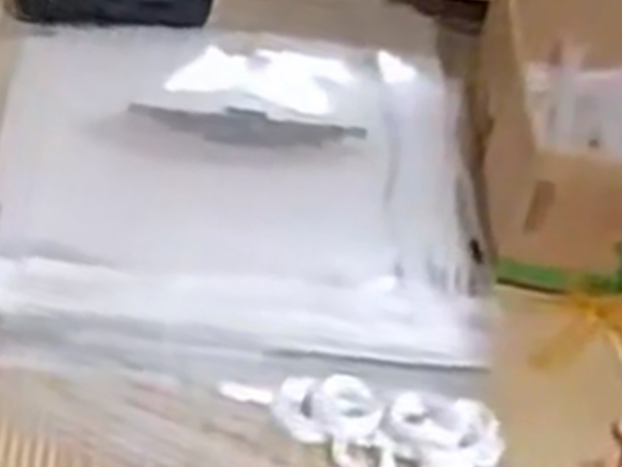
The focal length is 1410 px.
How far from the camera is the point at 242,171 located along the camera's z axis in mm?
659

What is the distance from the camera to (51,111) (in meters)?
0.67

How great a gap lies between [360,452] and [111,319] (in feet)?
0.37

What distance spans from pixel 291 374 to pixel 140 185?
0.13 m

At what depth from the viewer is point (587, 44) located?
766 millimetres

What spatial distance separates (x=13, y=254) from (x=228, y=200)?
0.11 metres

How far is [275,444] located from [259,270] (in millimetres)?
90

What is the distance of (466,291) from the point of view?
2.033ft

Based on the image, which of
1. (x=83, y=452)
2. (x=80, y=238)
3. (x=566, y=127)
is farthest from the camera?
(x=566, y=127)

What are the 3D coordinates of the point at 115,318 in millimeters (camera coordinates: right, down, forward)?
(-79, 35, 573)

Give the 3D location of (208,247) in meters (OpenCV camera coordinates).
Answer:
(-0.044, 0.006, 0.613)

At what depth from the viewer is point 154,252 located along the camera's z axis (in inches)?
23.82

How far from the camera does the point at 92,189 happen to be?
626 mm

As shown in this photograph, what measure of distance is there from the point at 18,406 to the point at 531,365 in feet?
0.69

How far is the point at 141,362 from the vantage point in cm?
55.9

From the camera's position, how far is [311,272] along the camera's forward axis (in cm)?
60.9

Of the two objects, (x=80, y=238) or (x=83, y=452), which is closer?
(x=83, y=452)

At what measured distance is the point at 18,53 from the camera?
28.19 inches

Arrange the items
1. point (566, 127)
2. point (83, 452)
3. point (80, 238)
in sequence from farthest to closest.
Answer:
point (566, 127), point (80, 238), point (83, 452)

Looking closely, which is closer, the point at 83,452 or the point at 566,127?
the point at 83,452

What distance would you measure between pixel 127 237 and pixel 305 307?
0.08 meters

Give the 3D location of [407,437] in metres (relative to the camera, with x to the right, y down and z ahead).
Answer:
(0.035, 0.076, 0.547)
